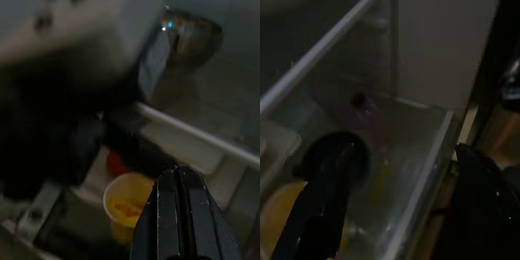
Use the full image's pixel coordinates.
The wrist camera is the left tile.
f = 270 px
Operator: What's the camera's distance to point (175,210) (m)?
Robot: ~0.078 m
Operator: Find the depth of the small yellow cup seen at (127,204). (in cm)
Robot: ~37.2 cm
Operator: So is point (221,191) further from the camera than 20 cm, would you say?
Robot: yes
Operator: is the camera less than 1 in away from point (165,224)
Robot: no
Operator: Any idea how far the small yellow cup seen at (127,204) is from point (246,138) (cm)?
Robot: ~24.6 cm
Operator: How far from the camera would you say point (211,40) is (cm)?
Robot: ~34.0 cm
